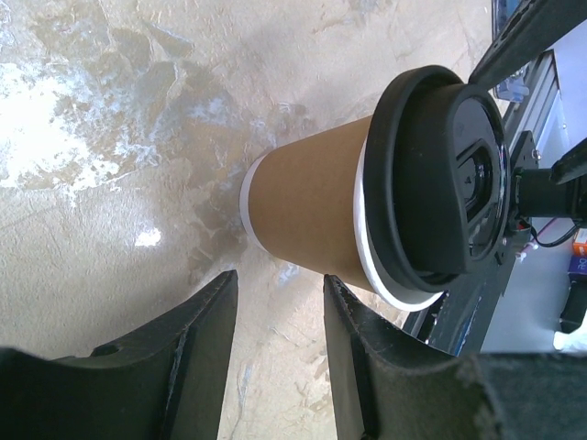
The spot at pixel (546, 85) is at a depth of 575 mm.
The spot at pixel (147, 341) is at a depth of 78 mm.
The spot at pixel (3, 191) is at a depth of 127 mm.
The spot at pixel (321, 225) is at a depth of 140 mm.
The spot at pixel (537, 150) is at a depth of 520 mm.
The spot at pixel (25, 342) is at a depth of 133 mm.
